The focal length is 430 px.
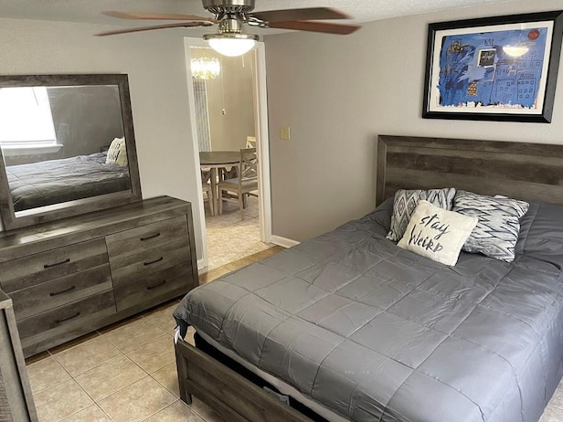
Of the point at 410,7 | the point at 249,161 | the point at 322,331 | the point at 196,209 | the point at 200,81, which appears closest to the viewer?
the point at 322,331

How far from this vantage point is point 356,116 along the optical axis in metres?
3.53

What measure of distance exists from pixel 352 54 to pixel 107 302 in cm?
264

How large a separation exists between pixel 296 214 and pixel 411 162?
4.56ft

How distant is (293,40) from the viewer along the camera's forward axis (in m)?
3.79

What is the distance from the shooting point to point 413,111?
10.5 feet

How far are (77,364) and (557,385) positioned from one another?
2730mm

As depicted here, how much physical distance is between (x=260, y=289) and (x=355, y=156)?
72.3 inches

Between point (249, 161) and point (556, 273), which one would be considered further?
point (249, 161)

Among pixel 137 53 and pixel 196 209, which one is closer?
pixel 137 53

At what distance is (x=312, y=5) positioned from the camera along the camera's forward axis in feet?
8.15

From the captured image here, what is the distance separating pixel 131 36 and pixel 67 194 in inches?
49.7

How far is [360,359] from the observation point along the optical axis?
162 cm

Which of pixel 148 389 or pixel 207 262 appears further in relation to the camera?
pixel 207 262

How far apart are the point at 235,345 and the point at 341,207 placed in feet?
6.99

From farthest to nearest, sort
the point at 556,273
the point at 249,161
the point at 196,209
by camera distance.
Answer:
the point at 249,161 → the point at 196,209 → the point at 556,273

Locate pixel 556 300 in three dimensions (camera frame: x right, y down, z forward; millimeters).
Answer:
(1324, 434, 2070)

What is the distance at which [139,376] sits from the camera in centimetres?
255

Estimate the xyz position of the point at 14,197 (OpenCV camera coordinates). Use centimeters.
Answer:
(-175, -9, 278)

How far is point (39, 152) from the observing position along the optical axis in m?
2.86

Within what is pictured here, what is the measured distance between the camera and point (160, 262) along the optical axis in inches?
127

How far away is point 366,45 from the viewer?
3.33 meters

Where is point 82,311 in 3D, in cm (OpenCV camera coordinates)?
(-134, 67, 287)
